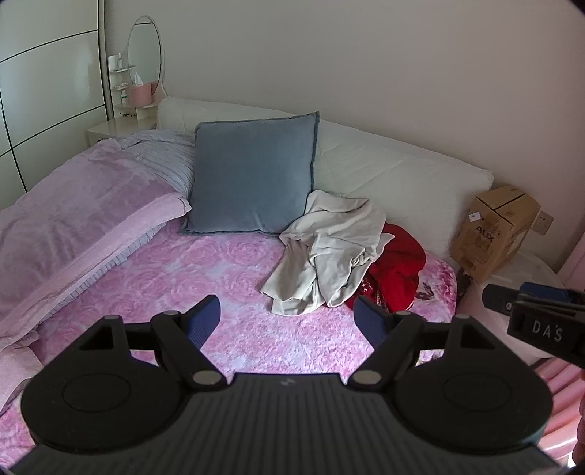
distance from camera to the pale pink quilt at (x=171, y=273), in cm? Somewhere near 73.0 centimeters.
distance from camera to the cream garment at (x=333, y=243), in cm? Somewhere near 74.8 centimeters.
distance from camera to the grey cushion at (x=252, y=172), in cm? Somewhere near 82.4 centimeters.
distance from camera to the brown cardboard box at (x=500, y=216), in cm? Somewhere near 58.7 centimeters.
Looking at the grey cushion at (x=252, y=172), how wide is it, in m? It's about 0.401 meters across.
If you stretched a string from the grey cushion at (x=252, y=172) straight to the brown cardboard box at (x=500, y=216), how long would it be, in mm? Just about 761 millimeters.
